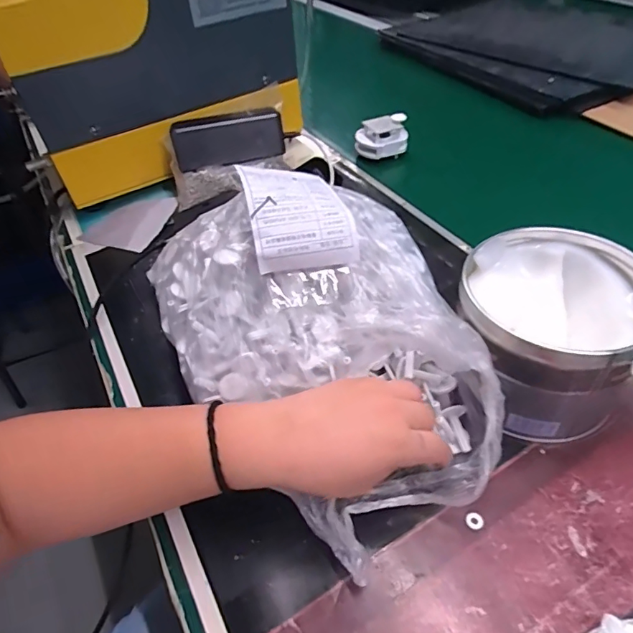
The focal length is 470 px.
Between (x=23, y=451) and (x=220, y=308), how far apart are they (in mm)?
149

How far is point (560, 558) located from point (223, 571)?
212mm

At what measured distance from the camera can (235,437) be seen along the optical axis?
27.6cm

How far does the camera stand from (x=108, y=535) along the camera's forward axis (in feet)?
1.693

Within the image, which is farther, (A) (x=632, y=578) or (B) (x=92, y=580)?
(B) (x=92, y=580)

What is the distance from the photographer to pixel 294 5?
1.845 feet

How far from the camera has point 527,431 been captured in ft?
1.124

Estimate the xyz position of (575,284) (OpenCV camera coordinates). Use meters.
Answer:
(0.200, -0.025, 0.366)

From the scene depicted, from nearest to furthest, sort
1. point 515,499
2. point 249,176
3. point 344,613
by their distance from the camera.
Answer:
point 344,613 < point 515,499 < point 249,176

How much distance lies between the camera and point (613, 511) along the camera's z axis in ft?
1.020

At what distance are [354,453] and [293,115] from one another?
0.533 meters

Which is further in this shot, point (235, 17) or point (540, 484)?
point (235, 17)

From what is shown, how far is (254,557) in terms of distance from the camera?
309mm

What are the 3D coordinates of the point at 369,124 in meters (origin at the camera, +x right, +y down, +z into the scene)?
(0.075, -0.270, 0.666)

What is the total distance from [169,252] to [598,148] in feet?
2.026

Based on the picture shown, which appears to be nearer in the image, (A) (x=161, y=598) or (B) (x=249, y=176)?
(B) (x=249, y=176)

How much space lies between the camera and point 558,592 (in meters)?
0.282

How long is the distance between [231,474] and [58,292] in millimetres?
1260

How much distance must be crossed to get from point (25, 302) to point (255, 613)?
133.7cm

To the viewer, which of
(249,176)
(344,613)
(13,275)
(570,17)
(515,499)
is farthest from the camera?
(13,275)

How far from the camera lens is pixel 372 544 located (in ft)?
1.006

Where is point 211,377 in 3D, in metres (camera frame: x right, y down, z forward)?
(-0.076, 0.044, 0.342)

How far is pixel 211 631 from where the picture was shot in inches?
11.12
